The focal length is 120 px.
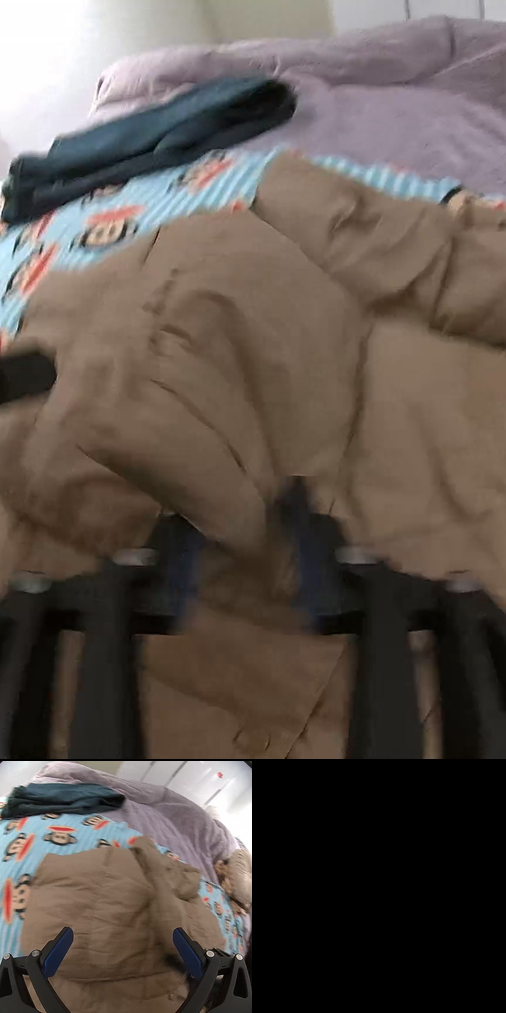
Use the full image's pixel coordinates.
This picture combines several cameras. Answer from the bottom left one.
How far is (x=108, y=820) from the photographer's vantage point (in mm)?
333

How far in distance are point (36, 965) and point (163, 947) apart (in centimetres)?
19.1

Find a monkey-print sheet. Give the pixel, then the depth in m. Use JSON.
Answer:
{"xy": [30, 825], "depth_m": 0.198}

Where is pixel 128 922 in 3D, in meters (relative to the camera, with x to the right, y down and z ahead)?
(0.004, 0.052, 0.170)

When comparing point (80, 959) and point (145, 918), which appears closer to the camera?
point (80, 959)

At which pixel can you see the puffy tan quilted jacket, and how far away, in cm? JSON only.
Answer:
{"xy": [113, 900], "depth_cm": 17.0}

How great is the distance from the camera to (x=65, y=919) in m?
0.130

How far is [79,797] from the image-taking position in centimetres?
29.4

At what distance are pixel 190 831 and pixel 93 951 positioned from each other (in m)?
0.773

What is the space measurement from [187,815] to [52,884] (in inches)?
31.41

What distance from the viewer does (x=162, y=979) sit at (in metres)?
0.163

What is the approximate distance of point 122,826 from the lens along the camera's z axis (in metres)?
0.336

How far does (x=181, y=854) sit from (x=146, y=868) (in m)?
0.335

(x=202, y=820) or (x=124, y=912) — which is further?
(x=202, y=820)

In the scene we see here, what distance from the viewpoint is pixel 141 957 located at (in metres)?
0.157

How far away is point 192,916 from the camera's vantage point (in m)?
0.247

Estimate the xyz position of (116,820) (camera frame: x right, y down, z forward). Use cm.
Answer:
(-3.1, -23.2, 36.7)

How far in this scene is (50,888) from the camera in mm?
139

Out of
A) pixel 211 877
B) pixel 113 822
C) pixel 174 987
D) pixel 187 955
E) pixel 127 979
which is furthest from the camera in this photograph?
pixel 211 877
